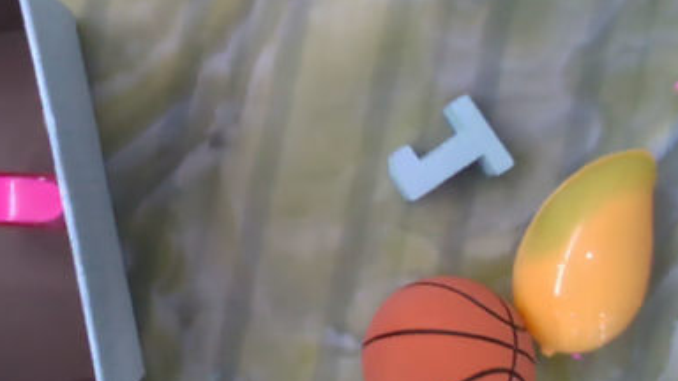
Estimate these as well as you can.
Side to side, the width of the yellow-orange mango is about 4.6 cm.
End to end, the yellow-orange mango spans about 6.8 cm.
